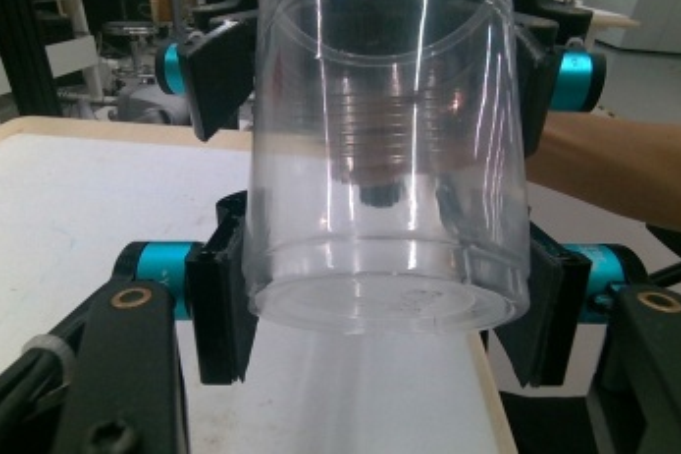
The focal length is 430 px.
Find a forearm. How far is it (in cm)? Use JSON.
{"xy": [660, 173], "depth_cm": 27.4}
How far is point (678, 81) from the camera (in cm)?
393.6
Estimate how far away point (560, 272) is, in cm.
7.9
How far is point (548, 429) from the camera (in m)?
0.325
